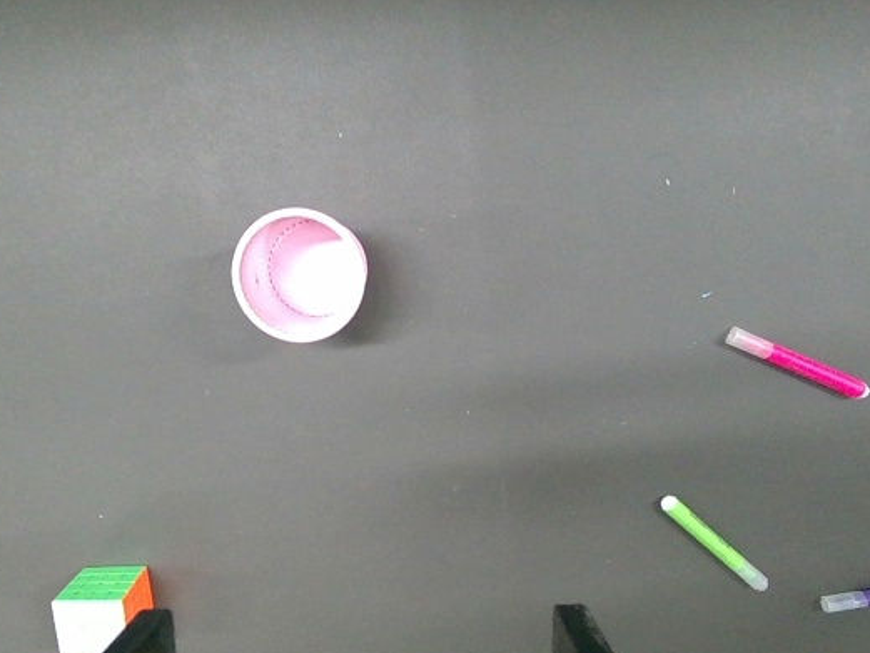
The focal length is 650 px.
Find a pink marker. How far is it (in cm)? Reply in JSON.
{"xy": [834, 379], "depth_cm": 54.4}
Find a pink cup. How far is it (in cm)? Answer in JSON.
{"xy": [299, 271], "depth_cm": 52.9}
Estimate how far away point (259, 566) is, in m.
0.600
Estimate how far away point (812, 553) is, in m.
0.598
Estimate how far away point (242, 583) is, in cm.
60.5
